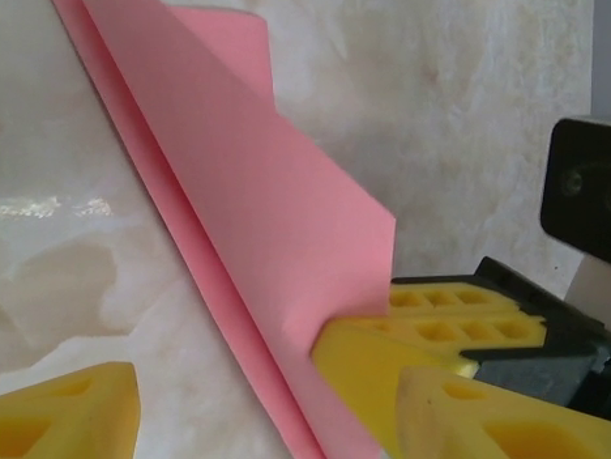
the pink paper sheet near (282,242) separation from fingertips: 43 millimeters
